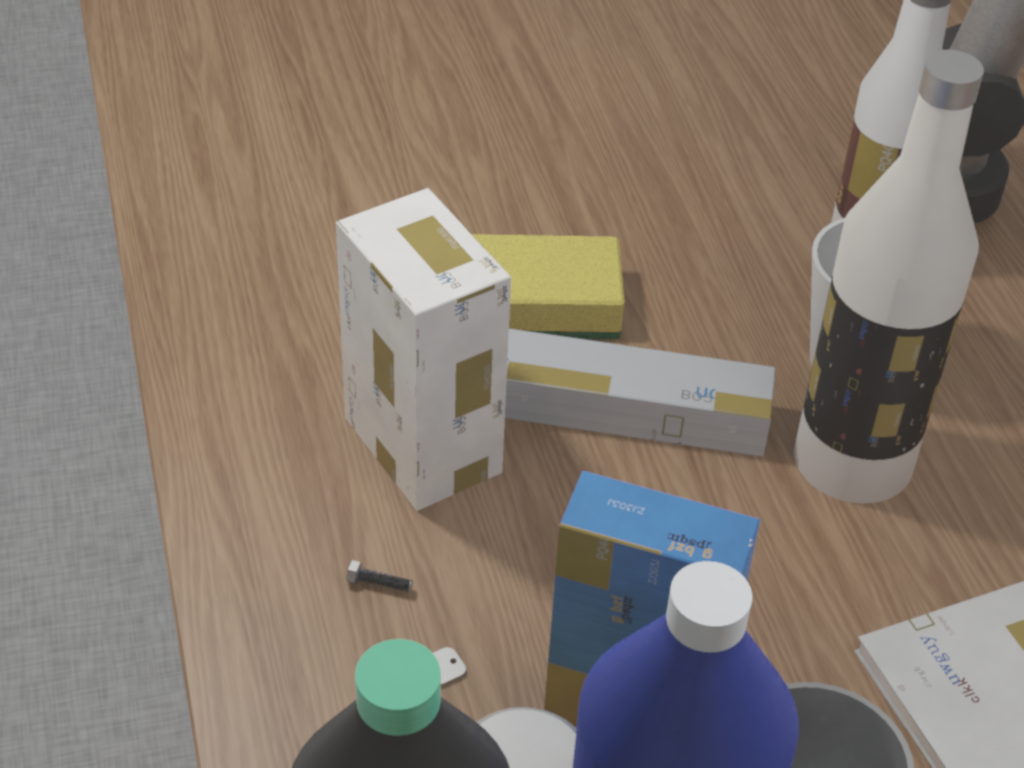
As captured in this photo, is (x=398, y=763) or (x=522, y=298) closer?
(x=398, y=763)

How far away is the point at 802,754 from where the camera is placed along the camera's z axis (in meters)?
0.901

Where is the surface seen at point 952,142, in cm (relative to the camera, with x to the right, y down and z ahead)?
(23.2, -12.7, 92.3)

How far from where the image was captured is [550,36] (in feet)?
4.729

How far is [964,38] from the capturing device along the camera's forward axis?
3.964ft

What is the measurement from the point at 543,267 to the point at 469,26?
344mm

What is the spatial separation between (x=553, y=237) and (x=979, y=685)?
0.423 metres

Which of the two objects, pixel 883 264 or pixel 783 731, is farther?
pixel 883 264

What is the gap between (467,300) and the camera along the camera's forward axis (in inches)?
38.35

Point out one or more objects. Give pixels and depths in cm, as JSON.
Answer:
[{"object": "bottle", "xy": [894, 301], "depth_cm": 97.4}]

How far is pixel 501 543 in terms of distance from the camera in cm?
105.9

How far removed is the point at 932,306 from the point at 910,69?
0.224 meters

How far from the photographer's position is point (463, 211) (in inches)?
50.35

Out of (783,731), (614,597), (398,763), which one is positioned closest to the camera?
(398,763)

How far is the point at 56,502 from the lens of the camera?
2.170 m

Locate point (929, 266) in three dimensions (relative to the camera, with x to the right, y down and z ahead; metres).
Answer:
(0.228, -0.064, 0.957)

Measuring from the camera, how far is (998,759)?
94.7 cm

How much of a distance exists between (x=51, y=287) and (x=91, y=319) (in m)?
0.091
